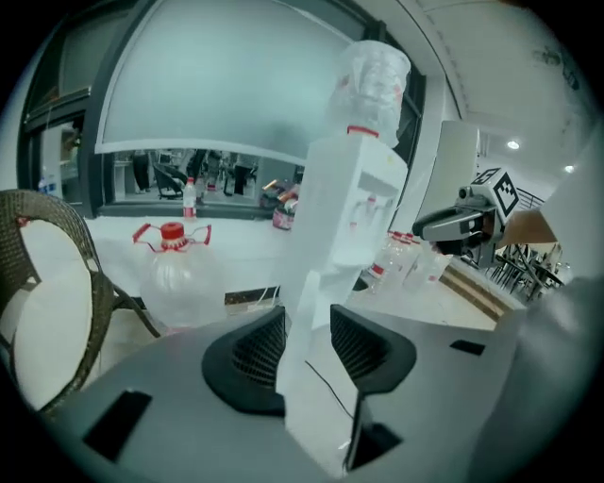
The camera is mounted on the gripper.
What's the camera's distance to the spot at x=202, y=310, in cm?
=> 34.1
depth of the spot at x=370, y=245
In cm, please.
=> 57.2
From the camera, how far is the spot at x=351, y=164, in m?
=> 0.346
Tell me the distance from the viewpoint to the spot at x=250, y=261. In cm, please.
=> 64.4
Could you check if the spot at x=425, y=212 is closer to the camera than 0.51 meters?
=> no
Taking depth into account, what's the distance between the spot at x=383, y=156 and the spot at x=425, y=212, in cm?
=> 137.1
